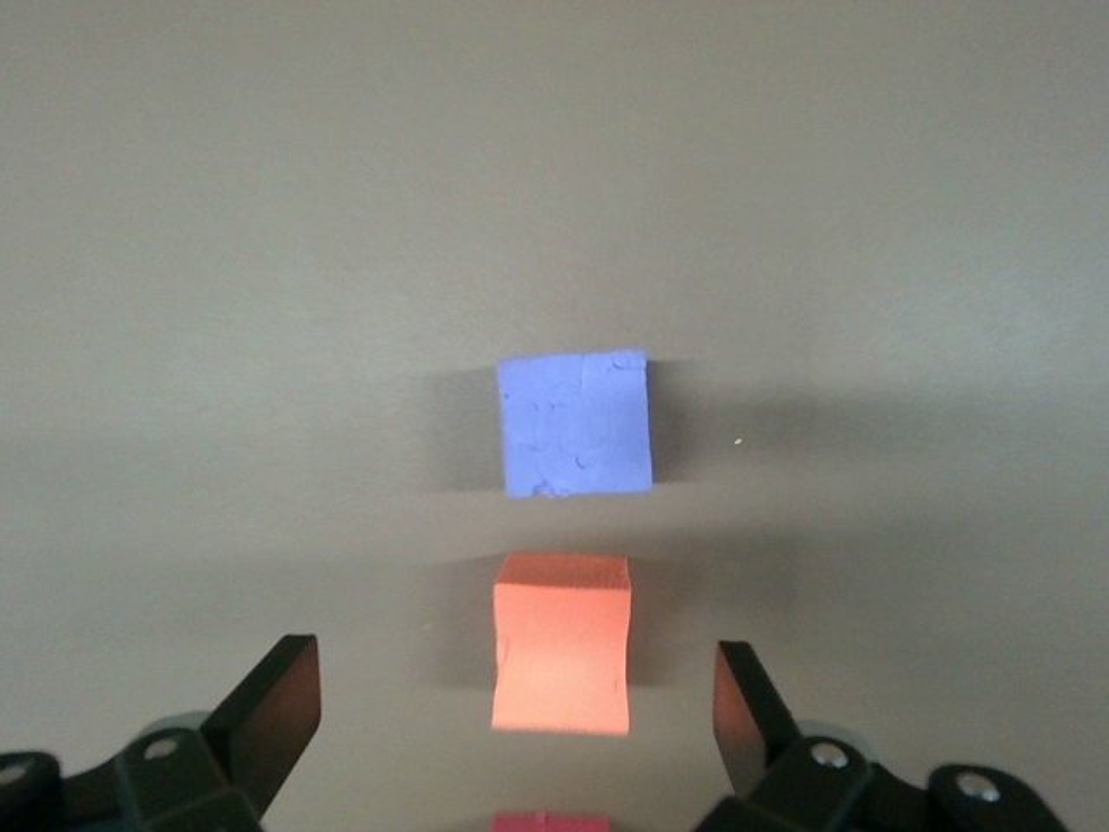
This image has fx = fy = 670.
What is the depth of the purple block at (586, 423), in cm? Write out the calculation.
Real span ≈ 5.9 cm
Edges: (503, 429), (646, 420)
Apparent span = √((646 - 503)² + (429 - 420)²) = 143 px
Depth = focal length · real span / apparent span = 670 · 5.9 / 143 = 27.6 cm
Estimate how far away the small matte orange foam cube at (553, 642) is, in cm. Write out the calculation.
Real span ≈ 5.5 cm
Edges: (495, 642), (625, 644)
Apparent span = √((625 - 495)² + (644 - 642)²) = 130 px
Depth = focal length · real span / apparent span = 670 · 5.5 / 130 = 28.3 cm
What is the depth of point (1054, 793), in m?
0.336
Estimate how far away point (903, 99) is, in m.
0.321
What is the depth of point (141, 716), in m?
0.352
